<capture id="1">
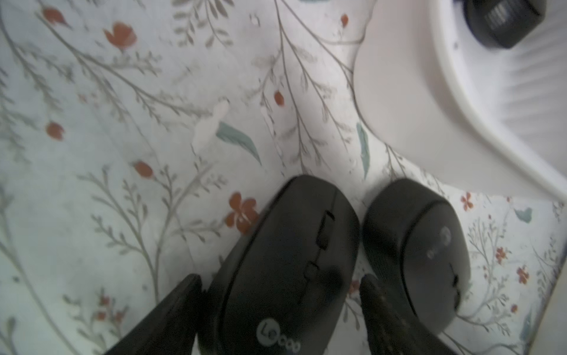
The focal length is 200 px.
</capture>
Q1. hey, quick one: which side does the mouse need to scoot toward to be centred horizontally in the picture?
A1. Left

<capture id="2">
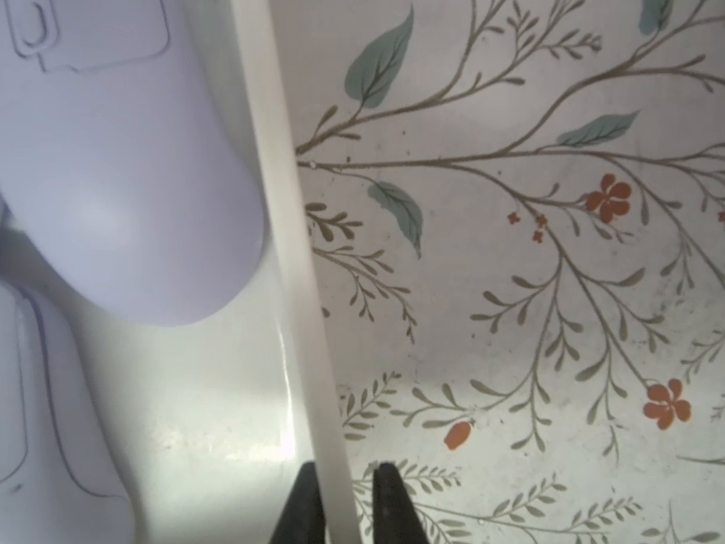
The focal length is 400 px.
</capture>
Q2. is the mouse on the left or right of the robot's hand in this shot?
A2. Left

